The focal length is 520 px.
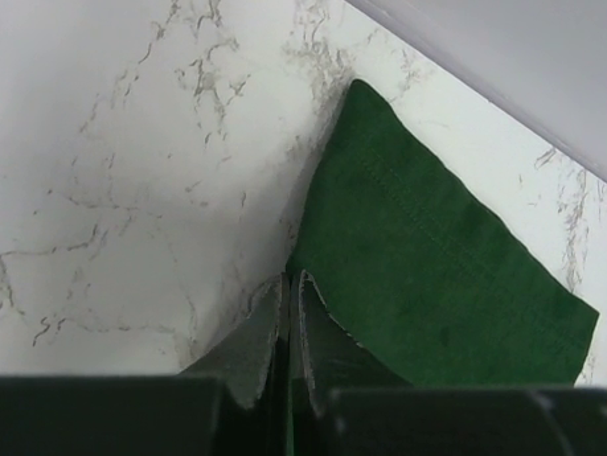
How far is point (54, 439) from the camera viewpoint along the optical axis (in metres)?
0.031

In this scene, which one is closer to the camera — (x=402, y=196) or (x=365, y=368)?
(x=365, y=368)

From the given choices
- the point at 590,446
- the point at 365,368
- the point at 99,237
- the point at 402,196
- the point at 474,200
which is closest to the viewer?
the point at 590,446

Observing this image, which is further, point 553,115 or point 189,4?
point 553,115

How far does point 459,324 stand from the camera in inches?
8.38

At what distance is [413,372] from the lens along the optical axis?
0.657ft

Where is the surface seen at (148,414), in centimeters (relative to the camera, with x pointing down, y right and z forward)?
(1.2, -1.0, 3.3)

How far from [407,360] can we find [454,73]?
0.116m

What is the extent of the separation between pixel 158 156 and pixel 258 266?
4.6cm

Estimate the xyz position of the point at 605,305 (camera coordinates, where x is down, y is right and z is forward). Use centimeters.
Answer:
(4.3, 16.5, 28.4)

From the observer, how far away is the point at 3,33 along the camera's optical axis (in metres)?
0.121

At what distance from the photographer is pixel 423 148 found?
19.6cm

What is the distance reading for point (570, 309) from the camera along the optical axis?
10.16 inches

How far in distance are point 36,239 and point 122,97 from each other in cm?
4.3

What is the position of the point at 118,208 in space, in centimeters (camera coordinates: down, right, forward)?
(-0.5, -5.0, 13.9)

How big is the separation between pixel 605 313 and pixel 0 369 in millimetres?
288

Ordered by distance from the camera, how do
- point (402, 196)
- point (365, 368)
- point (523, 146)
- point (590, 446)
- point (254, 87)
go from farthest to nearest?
point (523, 146)
point (402, 196)
point (254, 87)
point (365, 368)
point (590, 446)

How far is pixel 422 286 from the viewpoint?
0.655 ft

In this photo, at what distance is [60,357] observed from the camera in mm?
133

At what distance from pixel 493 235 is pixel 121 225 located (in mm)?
154

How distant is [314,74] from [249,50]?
0.024 metres

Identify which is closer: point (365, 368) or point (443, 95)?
point (365, 368)

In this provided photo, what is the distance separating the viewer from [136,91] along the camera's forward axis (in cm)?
14.0
